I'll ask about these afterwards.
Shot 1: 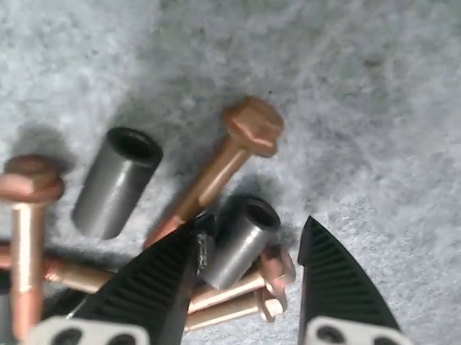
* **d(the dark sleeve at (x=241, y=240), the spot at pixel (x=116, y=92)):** 6.3 centimeters
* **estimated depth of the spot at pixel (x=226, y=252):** 11.6 centimeters
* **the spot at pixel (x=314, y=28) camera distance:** 9.3 centimeters
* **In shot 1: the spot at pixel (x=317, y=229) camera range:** 11.6 centimeters
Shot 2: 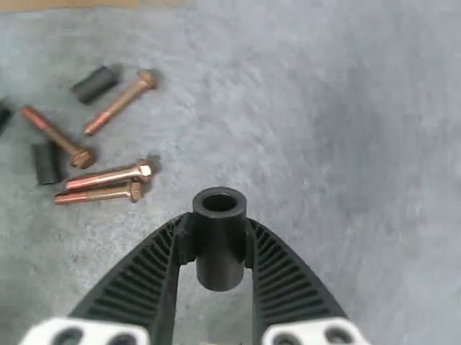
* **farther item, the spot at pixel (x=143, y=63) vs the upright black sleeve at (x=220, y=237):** the spot at pixel (x=143, y=63)
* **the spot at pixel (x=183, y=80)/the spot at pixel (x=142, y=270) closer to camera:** the spot at pixel (x=142, y=270)
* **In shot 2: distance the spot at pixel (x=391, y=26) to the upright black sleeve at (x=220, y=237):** 27.6 centimeters
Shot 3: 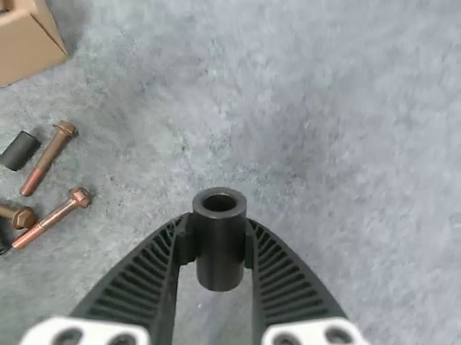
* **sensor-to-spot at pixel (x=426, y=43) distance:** 33.3 centimeters
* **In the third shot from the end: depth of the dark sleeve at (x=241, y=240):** 11.4 centimeters
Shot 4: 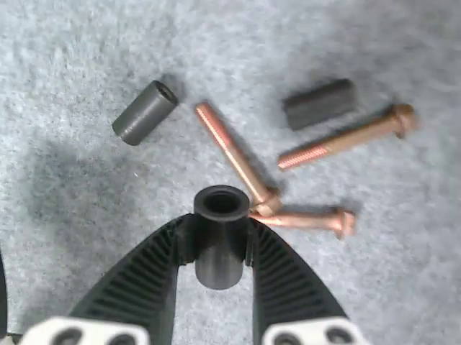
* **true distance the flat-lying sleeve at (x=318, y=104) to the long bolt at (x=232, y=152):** 5.3 centimeters
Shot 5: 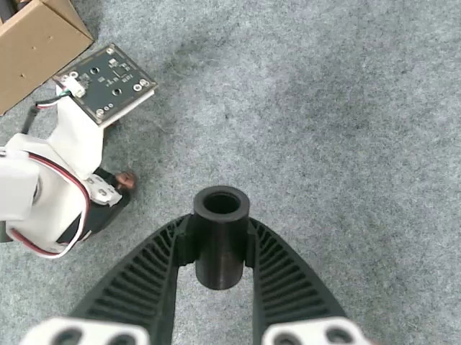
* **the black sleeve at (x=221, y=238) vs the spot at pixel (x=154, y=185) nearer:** the black sleeve at (x=221, y=238)
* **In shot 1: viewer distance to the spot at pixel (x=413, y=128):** 11.3 centimeters
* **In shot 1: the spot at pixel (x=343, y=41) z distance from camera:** 9.5 centimeters
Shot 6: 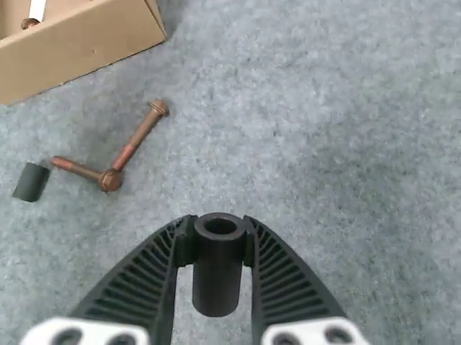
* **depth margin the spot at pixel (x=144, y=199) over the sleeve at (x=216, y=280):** 15.8 centimeters
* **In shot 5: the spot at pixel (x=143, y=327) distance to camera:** 7.9 centimeters
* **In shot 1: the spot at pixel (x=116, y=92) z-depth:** 9.8 centimeters
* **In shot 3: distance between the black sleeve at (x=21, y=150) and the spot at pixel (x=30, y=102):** 5.5 centimeters
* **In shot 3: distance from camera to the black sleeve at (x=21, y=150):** 28.7 centimeters
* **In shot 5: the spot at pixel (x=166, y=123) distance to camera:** 28.8 centimeters
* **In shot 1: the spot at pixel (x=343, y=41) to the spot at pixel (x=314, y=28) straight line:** 1.0 centimeters
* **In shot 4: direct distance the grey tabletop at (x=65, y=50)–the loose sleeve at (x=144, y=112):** 5.5 centimeters
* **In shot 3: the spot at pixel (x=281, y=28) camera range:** 33.5 centimeters
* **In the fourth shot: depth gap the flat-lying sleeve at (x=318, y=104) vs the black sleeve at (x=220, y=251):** 4.7 centimeters
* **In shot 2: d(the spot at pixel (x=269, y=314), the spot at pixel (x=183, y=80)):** 24.0 centimeters
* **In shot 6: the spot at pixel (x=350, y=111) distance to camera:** 27.4 centimeters
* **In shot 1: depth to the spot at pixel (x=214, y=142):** 10.9 centimeters
